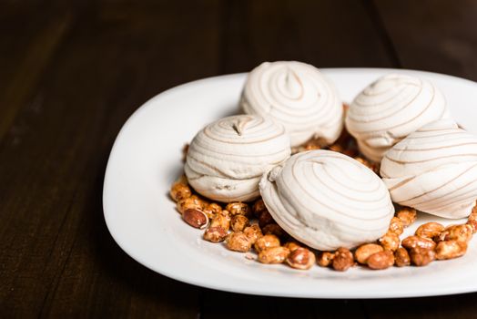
What is the distance between the camera and the meringue dessert @ (327, 200)? Reply in plain English.
Answer: About 45.2 cm.
What is the direct line distance between pixel (143, 144) and the meringue dessert @ (327, 200)? Reply in plain English.
Answer: Approximately 13.5 cm.
How far from pixel (82, 158) is pixel (15, 132)? Reply in plain English.
Answer: About 6.0 cm apart.
Need depth of pixel (15, 132) from the camera. Reply in plain English.
Answer: Estimated at 63.4 cm.
Distance of pixel (86, 268) from the lens? Reply in plain English.
Answer: Roughly 48.2 cm.
Guess how far pixel (143, 144) is from the lens. Reply in plain English.
Answer: Approximately 54.5 cm.
Is pixel (82, 158) less than 110 cm out from the lens? Answer yes or no.
Answer: Yes.
